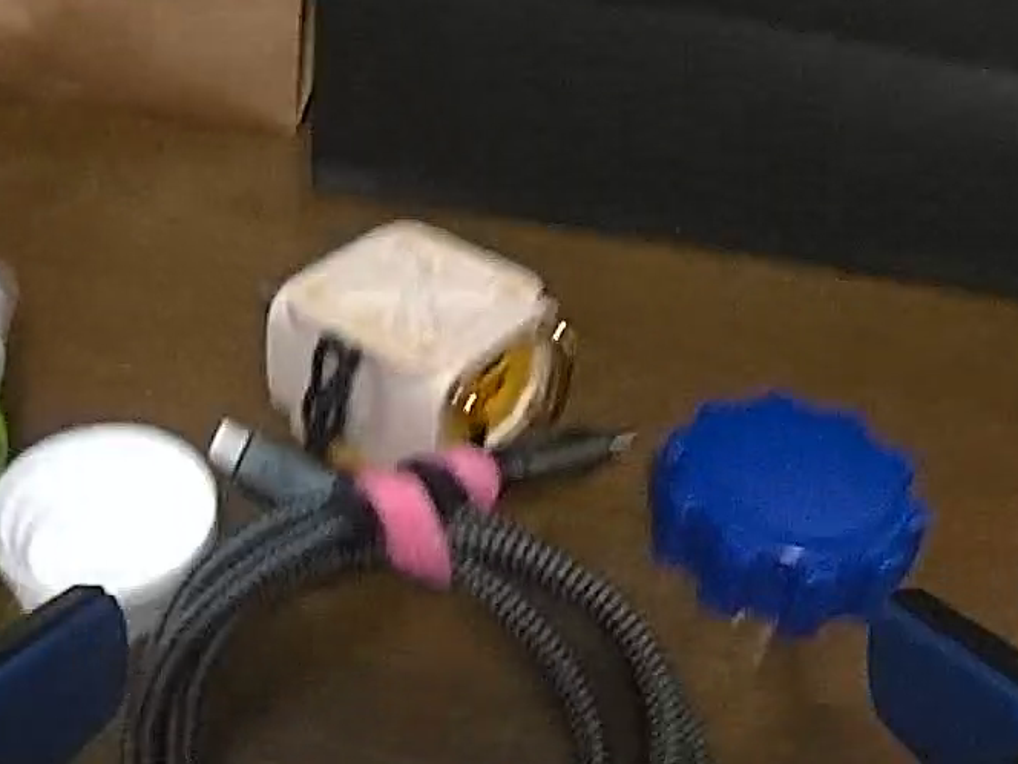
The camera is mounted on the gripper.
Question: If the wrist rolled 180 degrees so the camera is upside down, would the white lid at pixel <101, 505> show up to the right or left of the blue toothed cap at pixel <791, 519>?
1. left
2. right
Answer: 2.

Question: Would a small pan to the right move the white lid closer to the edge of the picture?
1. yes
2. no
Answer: 1.

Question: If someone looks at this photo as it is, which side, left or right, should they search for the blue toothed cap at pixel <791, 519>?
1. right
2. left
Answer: 1.

